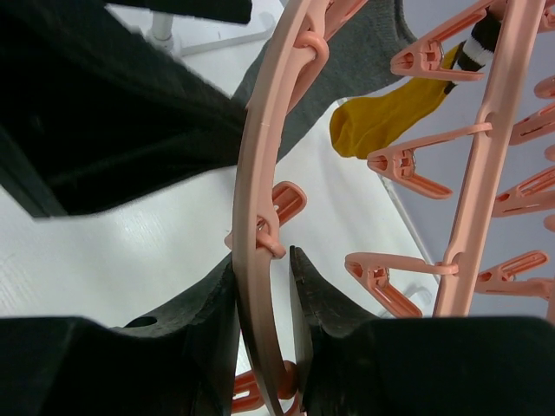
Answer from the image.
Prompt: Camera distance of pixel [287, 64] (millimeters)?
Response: 109mm

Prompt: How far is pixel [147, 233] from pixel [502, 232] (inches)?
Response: 19.6in

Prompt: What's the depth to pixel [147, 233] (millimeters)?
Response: 434mm

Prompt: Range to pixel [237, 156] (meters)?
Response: 0.133m

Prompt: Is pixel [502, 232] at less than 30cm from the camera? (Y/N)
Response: N

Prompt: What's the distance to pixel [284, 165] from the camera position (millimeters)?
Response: 529mm

